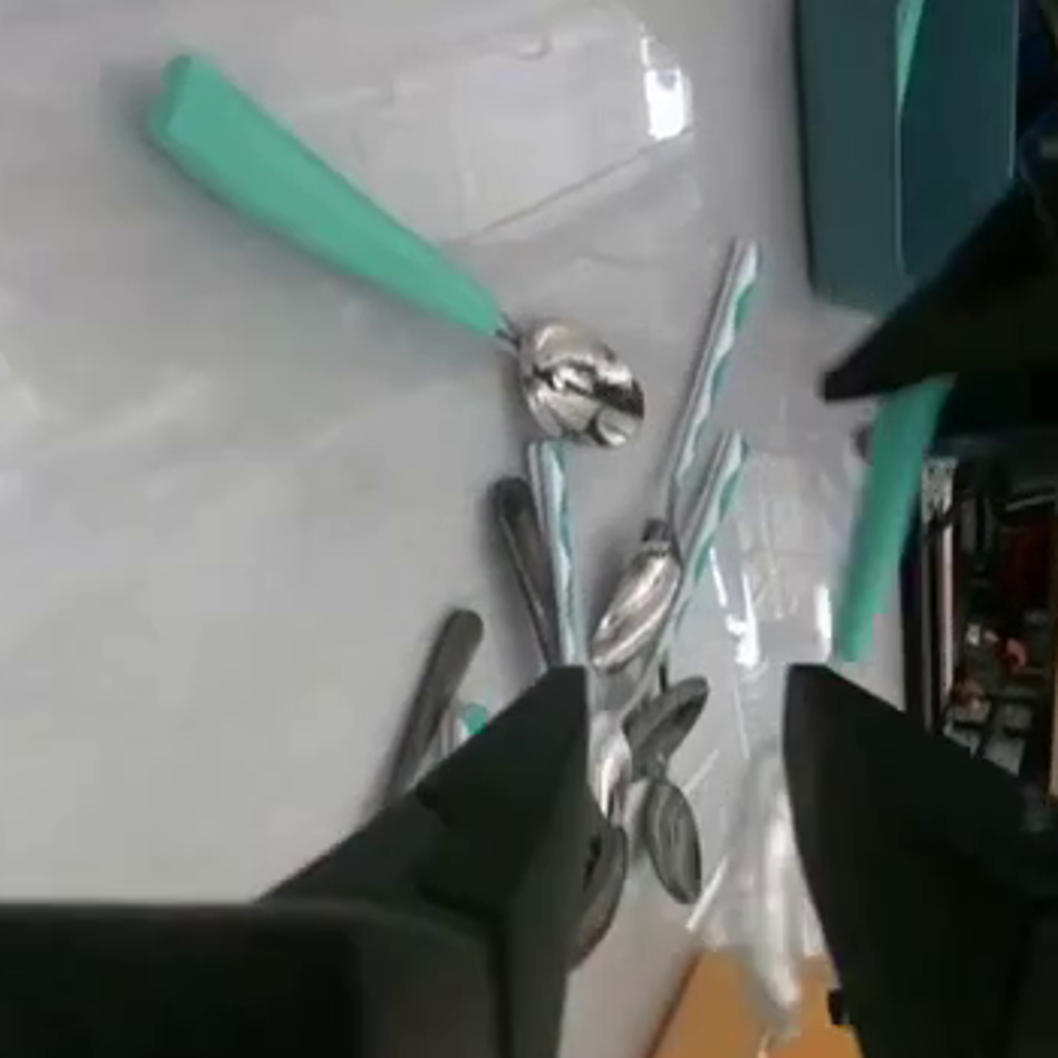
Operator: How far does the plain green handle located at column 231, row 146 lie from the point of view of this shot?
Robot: about 7.5 in
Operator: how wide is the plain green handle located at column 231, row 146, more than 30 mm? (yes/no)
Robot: no
